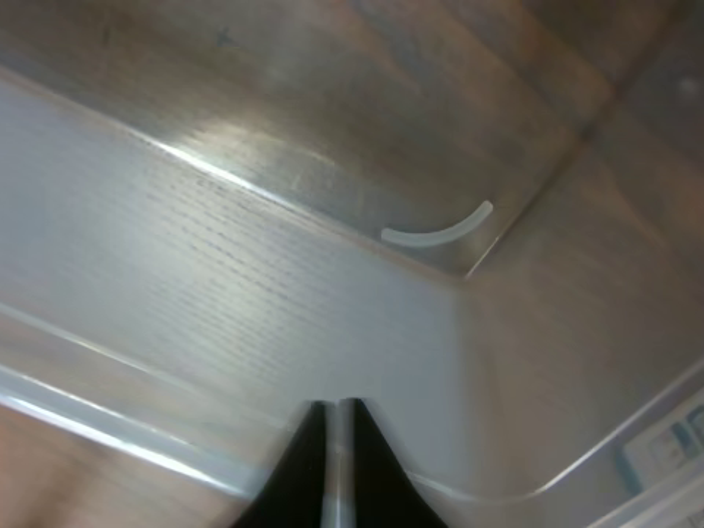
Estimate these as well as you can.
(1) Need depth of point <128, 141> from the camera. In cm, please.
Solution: About 16.3 centimetres
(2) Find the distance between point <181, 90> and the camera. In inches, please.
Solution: About 6.0 inches
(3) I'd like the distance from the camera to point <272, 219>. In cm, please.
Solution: About 17.3 centimetres
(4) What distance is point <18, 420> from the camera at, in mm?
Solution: About 242 millimetres
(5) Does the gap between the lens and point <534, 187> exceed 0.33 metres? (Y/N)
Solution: N
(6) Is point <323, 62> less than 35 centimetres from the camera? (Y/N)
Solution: Y
